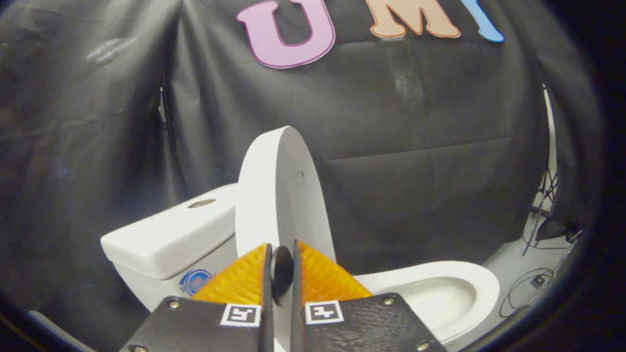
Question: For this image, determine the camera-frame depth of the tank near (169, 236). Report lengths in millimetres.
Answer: 169 mm

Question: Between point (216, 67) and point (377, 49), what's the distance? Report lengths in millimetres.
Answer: 531 mm

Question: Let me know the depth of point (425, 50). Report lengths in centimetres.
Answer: 53.0 cm

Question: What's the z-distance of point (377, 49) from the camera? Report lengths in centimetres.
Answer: 55.0 cm

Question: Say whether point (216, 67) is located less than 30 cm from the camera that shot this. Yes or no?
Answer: No

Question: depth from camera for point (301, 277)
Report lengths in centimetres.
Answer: 10.2 cm

